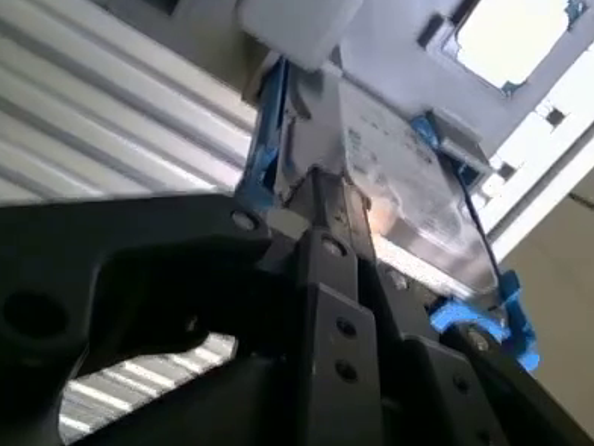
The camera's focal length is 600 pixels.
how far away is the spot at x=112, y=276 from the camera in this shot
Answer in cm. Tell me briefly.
I'd say 8.9 cm.
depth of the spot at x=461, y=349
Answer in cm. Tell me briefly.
Depth: 11.3 cm.
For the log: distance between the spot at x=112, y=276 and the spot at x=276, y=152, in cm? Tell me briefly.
Estimated: 12.0 cm.
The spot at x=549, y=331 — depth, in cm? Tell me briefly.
148.7 cm.
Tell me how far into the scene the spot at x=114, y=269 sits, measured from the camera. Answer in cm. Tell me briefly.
That's 8.8 cm.
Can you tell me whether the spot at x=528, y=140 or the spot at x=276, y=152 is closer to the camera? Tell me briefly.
The spot at x=276, y=152, by the look of it.
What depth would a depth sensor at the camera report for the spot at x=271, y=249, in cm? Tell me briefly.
Depth: 12.0 cm.
